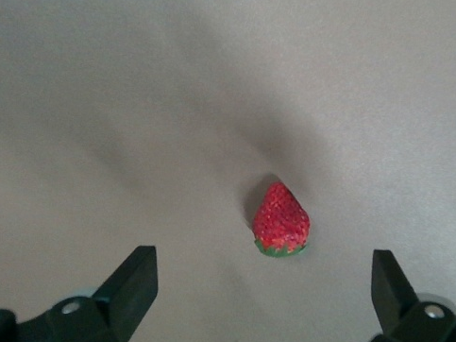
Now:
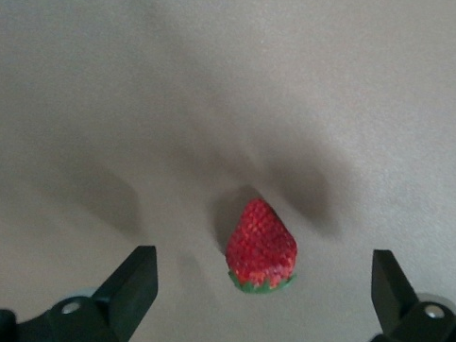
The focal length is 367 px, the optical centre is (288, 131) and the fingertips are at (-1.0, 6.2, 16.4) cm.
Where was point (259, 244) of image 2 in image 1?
[280, 217]
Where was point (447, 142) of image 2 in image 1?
[435, 136]
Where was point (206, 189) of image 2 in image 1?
[234, 174]
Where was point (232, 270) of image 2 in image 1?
[258, 238]
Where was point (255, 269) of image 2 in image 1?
[276, 236]
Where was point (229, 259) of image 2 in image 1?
[255, 229]
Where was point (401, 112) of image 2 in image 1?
[395, 112]
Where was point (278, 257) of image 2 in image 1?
[294, 227]
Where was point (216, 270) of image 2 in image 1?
[244, 241]
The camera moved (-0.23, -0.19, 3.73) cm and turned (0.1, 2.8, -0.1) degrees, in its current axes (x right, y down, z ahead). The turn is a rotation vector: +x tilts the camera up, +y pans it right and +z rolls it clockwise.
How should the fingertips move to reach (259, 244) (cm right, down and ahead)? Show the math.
Match in image 1: (280, 217)
Lens distortion: small
With the camera's turn undone = (280, 217) rotated by (-0.1, -2.8, 0.1) degrees = (262, 218)
Parallax in y = 218 - 244 = -26 px
Pixels from centre = 218 - 131 = 87 px
Depth = (focal length * move down - pixels from centre * move ahead) / parallax = (367 * (-0.19) - 87 * 3.73) / (-26) = (-69.73 - 324.51) / (-26) = -394.24 / (-26) = 15.2 cm
Right of the camera = (x - centre x) * depth / focal length = (259 - 288) * 15.2 / 367 = -1.2 cm
Down from the camera = (y - centre y) * depth / focal length = (244 - 131) * 15.2 / 367 = 4.7 cm
Offset = (right, down, depth) - fingertips = (-1.2, 4.7, 15.2) - (-1.0, 6.2, 16.4) = (-0.2, -1.5, -1.2) cm
Between the fingers? maybe
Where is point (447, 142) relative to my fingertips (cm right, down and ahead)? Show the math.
Match in image 1: (435, 136)
Lens distortion: small
With the camera's turn undone = (435, 136) rotated by (-0.1, -2.8, 0.1) degrees = (415, 137)
Parallax in x = 415 - 447 = -32 px
Pixels from centre = 415 - 288 = 127 px
Depth = (focal length * move right - pixels from centre * move ahead) / parallax = (367 * (-0.23) - 127 * 3.73) / (-32) = (-84.41 - 473.71) / (-32) = -558.12 / (-32) = 17.4 cm
Right of the camera = (x - centre x) * depth / focal length = (447 - 288) * 17.4 / 367 = 7.5 cm
Down from the camera = (y - centre y) * depth / focal length = (142 - 131) * 17.4 / 367 = 0.5 cm
Offset = (right, down, depth) - fingertips = (7.5, 0.5, 17.4) - (-1.0, 6.2, 16.4) = (8.5, -5.7, 1.0) cm
Between the fingers? no
